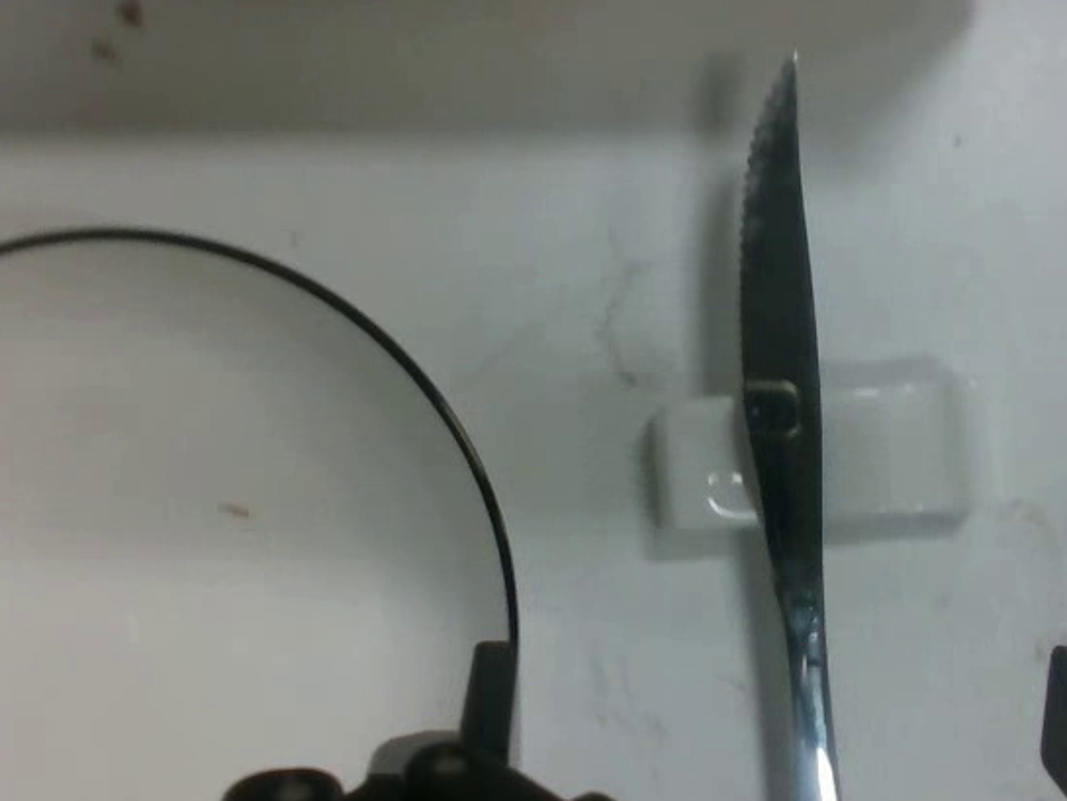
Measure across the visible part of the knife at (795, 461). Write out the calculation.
Physical size ~ 1.4 cm
Endpoints: (754, 464), (820, 460)
Size in pixels = sqrt((820 - 754)**2 + (464 - 460)**2) = 66 px
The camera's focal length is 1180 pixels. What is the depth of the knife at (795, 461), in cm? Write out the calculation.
Depth = focal length * physical size / size in pixels = 1180 * 1.4 / 66 = 25.0 cm
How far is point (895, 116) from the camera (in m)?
0.275
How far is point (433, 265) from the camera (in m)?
0.275
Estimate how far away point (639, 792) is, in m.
0.263
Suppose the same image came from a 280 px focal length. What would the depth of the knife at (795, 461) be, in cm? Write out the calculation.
Depth = focal length * physical size / size in pixels = 280 * 1.4 / 66 = 5.9 cm
